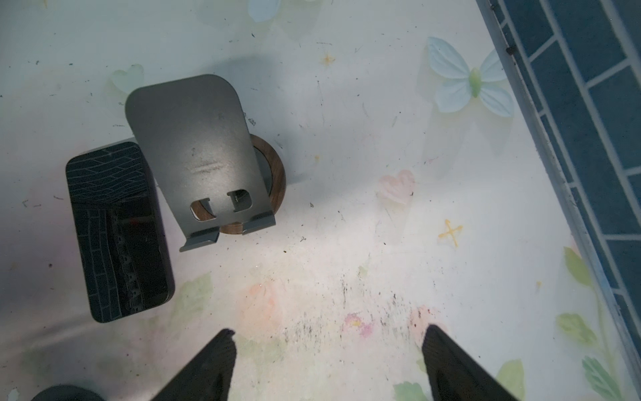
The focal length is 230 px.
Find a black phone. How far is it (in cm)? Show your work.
Position in the image: (118, 232)
Edge pixels: (102, 147), (135, 313)
Span in the image = sqrt((135 - 102)**2 + (313 - 147)**2) = 169 px
Physical span ~ 14.9 cm
Depth = focal length * physical span / span in the image = 230 * 14.9 / 169 = 20.3 cm
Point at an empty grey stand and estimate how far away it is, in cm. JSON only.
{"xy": [194, 156], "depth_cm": 15.4}
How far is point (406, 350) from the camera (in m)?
0.211
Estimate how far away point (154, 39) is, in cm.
24.2
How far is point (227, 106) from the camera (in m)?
0.148
